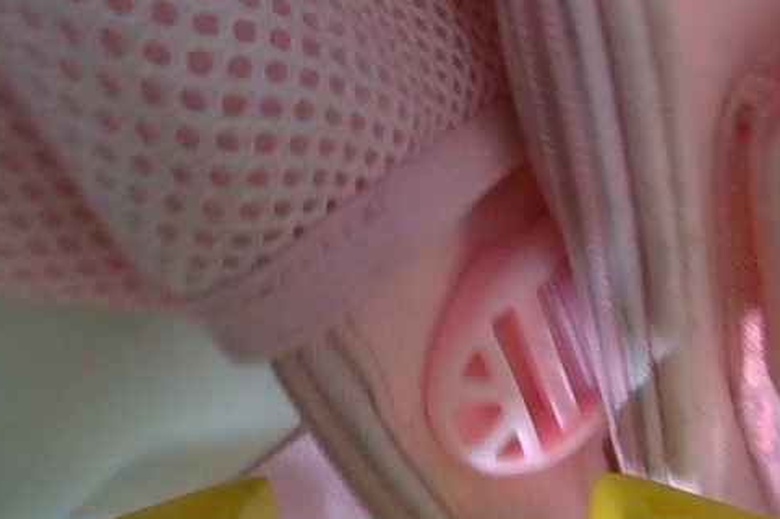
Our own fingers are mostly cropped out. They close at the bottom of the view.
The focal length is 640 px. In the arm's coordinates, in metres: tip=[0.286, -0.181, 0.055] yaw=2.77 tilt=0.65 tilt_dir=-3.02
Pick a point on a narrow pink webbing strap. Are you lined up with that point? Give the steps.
Narrow pink webbing strap: pixel (317, 508)
Spot straight below the gripper: (432, 505)
Offset right in the picture ≈ -0.003 m
Offset up in the picture ≈ -0.017 m
Picture right, in the arm's axes = (cos(yaw), sin(yaw)) = (cos(2.77), sin(2.77)) = (-0.932, 0.363)
Picture up, in the arm's axes = (-sin(yaw), cos(yaw)) = (-0.363, -0.932)
Move = offset right × picture right + offset up × picture up = -0.003 × (-0.932, 0.363) + (-0.017) × (-0.363, -0.932) = (0.009, 0.015) m
Target = tip + move = (0.286, -0.181) + (0.009, 0.015) = (0.295, -0.166) m
Length of the move = √(0.009² + 0.015²) = 0.017 m
Lined up (within 0.02 m)? 0.017 < 0.02, so yes
